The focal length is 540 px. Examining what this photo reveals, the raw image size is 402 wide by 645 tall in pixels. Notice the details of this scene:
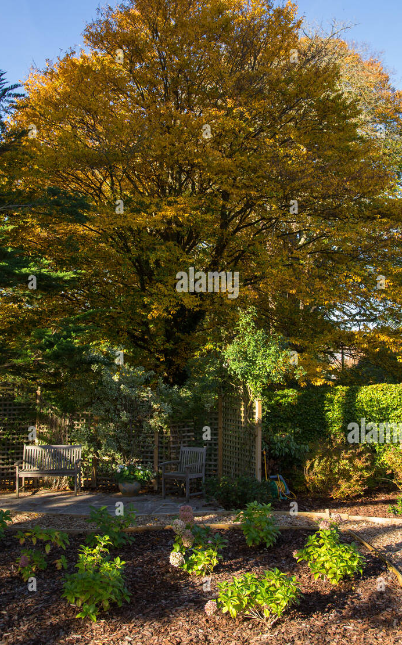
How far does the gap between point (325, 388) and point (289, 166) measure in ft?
16.3

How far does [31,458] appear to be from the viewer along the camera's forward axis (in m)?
9.86

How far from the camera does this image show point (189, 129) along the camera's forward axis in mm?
12086

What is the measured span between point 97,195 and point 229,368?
6004 millimetres

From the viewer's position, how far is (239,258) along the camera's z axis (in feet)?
45.3

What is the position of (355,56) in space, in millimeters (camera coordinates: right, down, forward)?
(6610, -11429, 22899)

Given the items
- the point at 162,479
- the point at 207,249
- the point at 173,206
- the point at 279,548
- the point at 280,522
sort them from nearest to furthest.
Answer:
the point at 279,548 → the point at 280,522 → the point at 162,479 → the point at 173,206 → the point at 207,249

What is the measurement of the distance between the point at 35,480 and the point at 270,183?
8.08 metres

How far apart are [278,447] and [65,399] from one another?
418cm

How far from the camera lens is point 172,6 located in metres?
12.7

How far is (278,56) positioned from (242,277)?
18.2ft

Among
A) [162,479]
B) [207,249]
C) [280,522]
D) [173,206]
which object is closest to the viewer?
[280,522]

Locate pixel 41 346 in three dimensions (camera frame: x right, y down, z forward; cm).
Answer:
(-247, 37, 845)

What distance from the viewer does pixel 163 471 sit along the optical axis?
9.41m

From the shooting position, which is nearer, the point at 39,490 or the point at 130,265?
the point at 39,490

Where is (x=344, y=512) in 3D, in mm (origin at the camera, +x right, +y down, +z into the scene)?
(2166, 2871, 8239)

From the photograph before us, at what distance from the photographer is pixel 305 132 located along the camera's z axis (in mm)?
13016

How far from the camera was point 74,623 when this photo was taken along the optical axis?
4111 mm

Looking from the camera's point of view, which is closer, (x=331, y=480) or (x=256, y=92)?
(x=331, y=480)

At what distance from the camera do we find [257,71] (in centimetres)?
1300

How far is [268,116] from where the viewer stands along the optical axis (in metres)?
13.1

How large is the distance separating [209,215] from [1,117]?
15.3 feet
